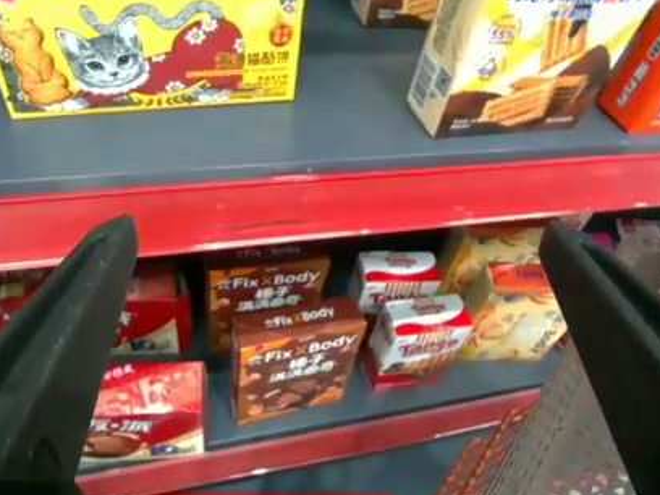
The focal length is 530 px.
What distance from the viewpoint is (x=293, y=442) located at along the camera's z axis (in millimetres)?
736

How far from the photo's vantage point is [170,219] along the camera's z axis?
1.027ft

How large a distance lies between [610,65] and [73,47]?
0.351 meters

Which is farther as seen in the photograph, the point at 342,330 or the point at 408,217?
the point at 342,330

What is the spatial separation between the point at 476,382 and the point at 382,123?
1.913 feet

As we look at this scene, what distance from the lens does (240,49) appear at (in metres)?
0.335

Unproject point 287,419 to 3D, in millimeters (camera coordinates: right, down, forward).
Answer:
(-60, 240, 733)

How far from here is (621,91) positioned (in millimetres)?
420

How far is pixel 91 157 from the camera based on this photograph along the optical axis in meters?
0.302

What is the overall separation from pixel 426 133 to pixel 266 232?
0.141 metres

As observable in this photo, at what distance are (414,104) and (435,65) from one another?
39mm

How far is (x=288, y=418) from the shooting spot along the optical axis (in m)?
0.736

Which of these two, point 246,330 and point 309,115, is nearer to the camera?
point 309,115

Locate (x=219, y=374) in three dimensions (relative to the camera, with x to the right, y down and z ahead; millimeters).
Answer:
(-151, 173, 715)

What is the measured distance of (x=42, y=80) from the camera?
0.300 meters

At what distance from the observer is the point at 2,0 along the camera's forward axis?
0.862 ft

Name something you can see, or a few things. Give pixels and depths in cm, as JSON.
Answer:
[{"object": "yellow cat box", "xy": [138, 26], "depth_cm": 29.8}]

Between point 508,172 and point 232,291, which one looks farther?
point 232,291
